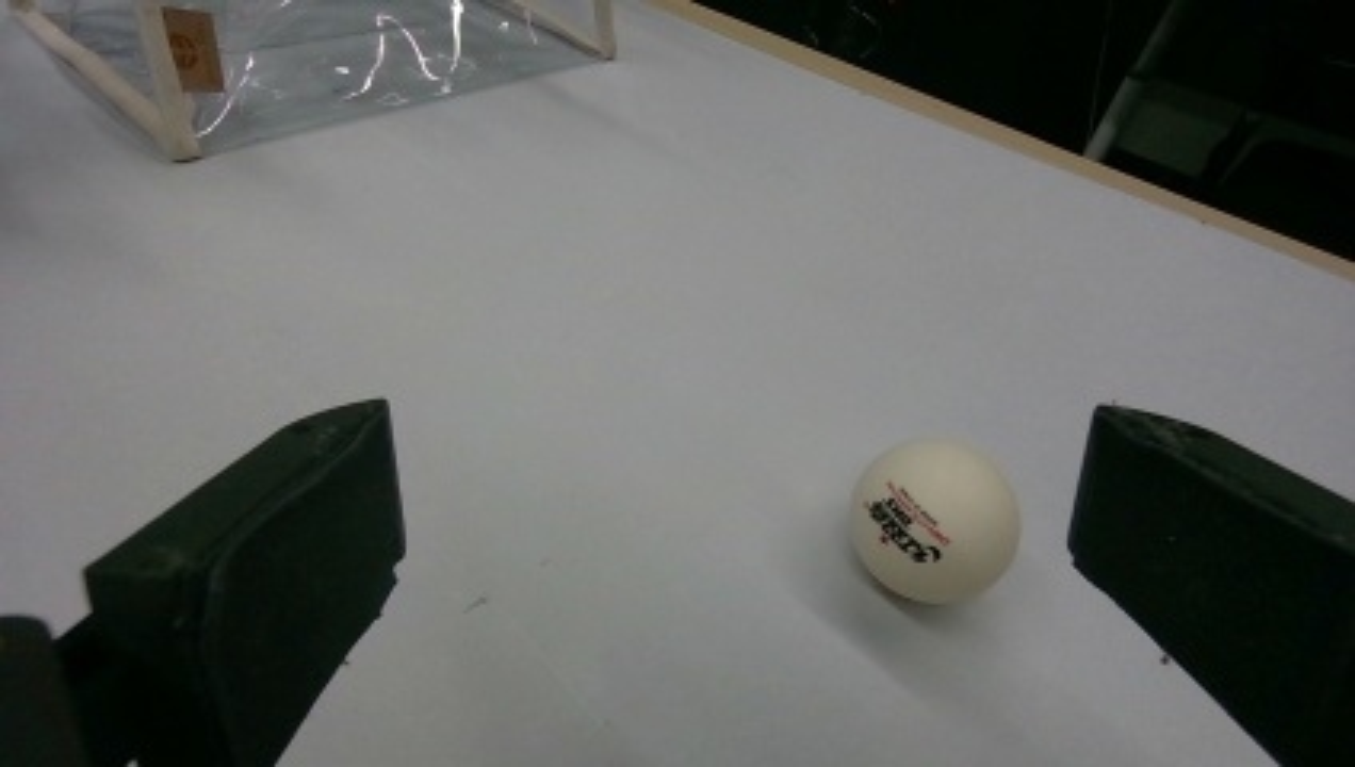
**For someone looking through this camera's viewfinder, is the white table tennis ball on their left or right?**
right

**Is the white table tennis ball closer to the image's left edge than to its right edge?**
no

